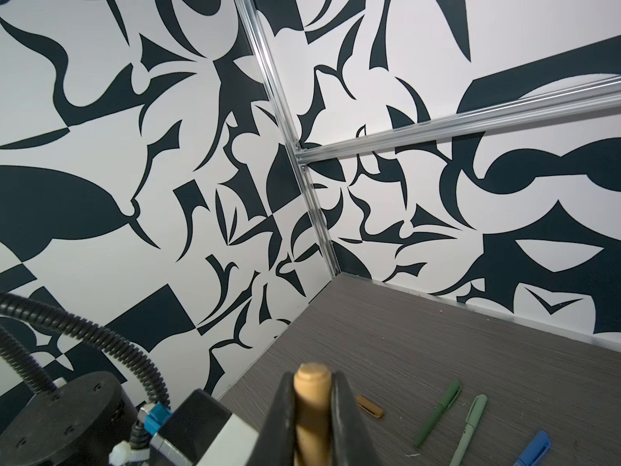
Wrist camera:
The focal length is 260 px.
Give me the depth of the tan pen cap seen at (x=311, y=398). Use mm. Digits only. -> 80
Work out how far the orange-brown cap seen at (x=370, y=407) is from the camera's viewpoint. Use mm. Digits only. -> 499
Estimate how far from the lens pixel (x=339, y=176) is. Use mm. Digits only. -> 756
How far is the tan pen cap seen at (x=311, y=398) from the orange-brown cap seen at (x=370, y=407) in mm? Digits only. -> 511
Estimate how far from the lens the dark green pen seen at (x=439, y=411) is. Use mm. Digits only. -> 455
